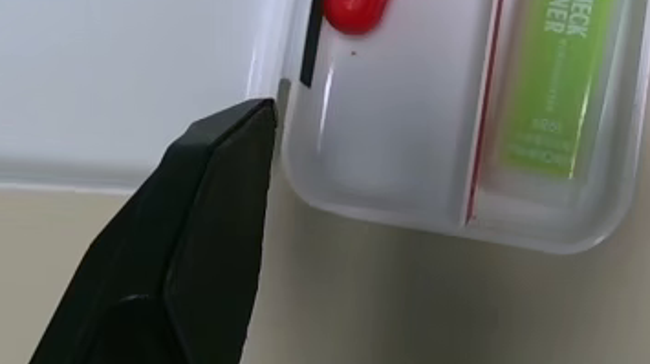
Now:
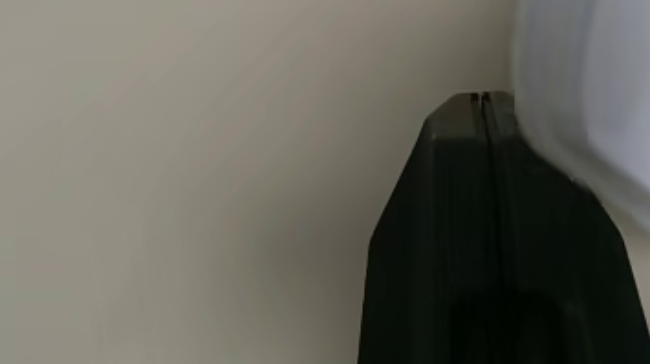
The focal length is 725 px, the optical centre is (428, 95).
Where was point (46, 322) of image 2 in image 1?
out of view
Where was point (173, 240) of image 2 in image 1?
out of view
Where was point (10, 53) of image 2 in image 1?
out of view
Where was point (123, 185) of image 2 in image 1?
out of view
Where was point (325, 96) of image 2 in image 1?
out of view
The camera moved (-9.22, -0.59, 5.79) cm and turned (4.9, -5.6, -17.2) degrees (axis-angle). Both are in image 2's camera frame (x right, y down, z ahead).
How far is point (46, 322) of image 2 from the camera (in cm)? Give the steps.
In image 1: out of view, so can't triangulate
Depth by eye ≈ 16.6 cm
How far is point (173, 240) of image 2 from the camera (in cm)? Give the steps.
In image 1: out of view, so can't triangulate
Depth by eye ≈ 16.5 cm
